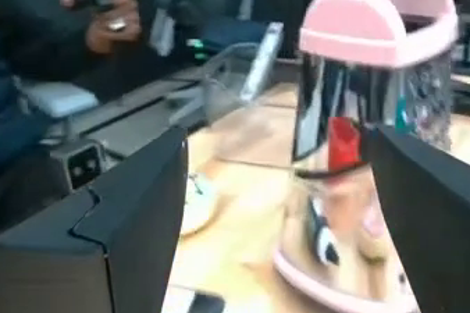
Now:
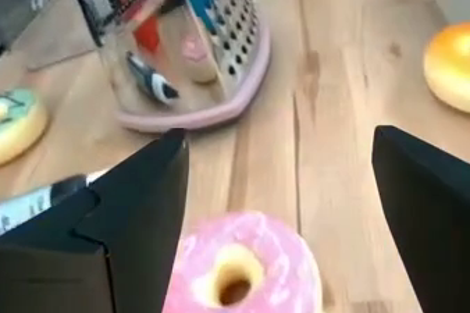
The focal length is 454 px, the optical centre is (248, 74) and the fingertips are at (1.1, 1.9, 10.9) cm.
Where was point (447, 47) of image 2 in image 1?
out of view
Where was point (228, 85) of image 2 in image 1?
[392, 278]
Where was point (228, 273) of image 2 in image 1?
out of view
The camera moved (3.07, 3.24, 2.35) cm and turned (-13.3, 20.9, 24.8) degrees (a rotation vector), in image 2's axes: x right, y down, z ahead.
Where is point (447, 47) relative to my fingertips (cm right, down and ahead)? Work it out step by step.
Match in image 1: out of view, so can't triangulate
Estimated depth ≈ 30.2 cm
Right of the camera = (x − centre x) × depth / focal length = (447 − 248) × 30.2 / 454 = 13.2 cm
Down from the camera = (y − centre y) × depth / focal length = (47 − 74) × 30.2 / 454 = -1.8 cm
From the fingertips = (right, down, depth) − fingertips = (13.2, -1.8, 30.2) − (1.1, 1.9, 10.9) = (12.1, -3.7, 19.3) cm
Would the fingertips close on that exact spot? no
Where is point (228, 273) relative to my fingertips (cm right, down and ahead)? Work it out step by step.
Match in image 1: out of view, so can't triangulate
Estimated depth ≈ 22.5 cm
Right of the camera = (x − centre x) × depth / focal length = (228 − 248) × 22.5 / 454 = -1.0 cm
Down from the camera = (y − centre y) × depth / focal length = (273 − 74) × 22.5 / 454 = 9.9 cm
From the fingertips = (right, down, depth) − fingertips = (-1.0, 9.9, 22.5) − (1.1, 1.9, 10.9) = (-2.1, 8.0, 11.6) cm
Would the fingertips close on that exact spot? no
